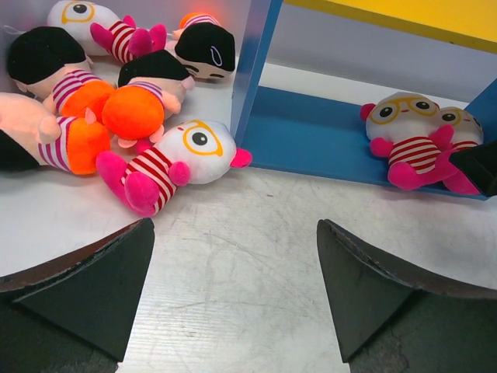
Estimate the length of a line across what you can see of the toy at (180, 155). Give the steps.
True size ~ 17.5 cm
Opposite edges: (113, 191), (228, 131)
Size in pixels = sqrt((228 - 113)**2 + (191 - 131)**2) = 130 px
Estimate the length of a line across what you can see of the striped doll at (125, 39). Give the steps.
True size ~ 12.2 cm
Opposite edges: (99, 45), (166, 30)
Size in pixels = sqrt((166 - 99)**2 + (45 - 30)**2) = 69 px
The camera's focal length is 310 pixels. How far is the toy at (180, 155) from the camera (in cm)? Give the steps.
Depth = focal length * true size / size in pixels = 310 * 17.5 / 130 = 41.7 cm
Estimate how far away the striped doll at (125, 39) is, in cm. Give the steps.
Depth = focal length * true size / size in pixels = 310 * 12.2 / 69 = 54.8 cm
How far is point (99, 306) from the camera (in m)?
0.095
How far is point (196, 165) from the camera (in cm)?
40.1
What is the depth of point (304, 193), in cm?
50.6
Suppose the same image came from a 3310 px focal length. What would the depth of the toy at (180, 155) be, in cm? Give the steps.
Depth = focal length * true size / size in pixels = 3310 * 17.5 / 130 = 445.6 cm
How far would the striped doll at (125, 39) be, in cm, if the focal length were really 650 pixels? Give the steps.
Depth = focal length * true size / size in pixels = 650 * 12.2 / 69 = 114.9 cm
